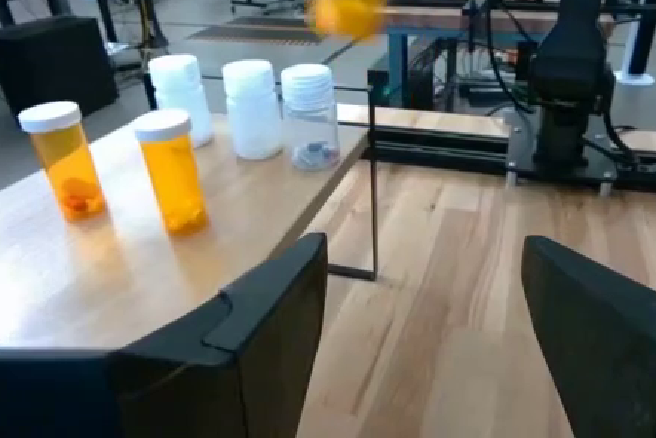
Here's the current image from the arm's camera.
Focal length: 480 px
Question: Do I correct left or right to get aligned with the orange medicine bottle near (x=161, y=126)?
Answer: Left

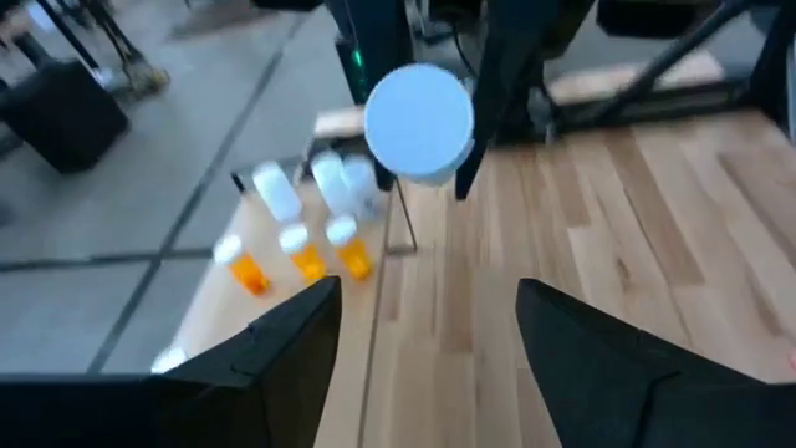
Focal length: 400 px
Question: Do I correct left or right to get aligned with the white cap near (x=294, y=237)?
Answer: Left

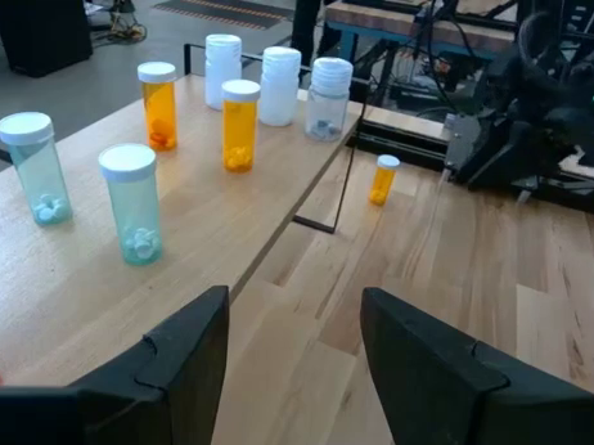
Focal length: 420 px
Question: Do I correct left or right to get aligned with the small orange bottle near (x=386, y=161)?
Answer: Right

